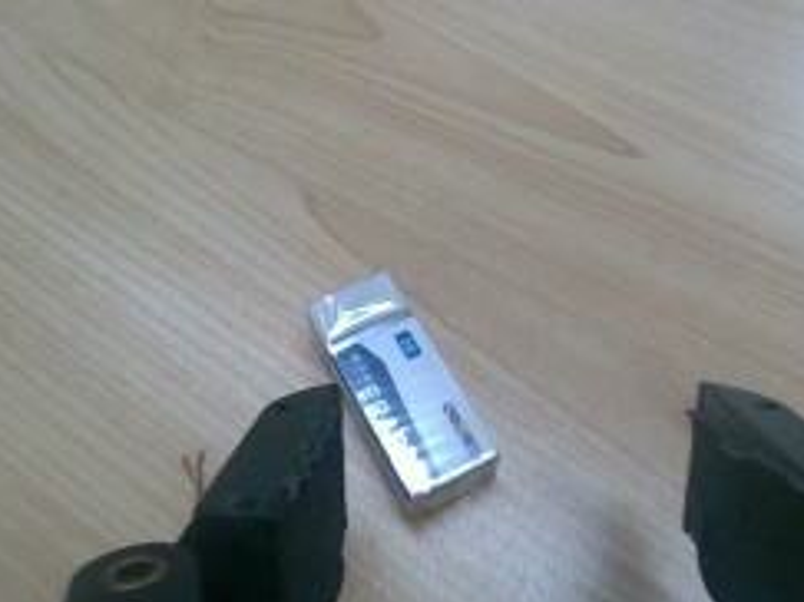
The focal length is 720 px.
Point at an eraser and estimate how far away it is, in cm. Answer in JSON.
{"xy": [402, 395], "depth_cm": 12.6}
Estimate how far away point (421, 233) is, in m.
0.154
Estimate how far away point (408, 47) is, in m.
0.178
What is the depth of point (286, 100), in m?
0.170
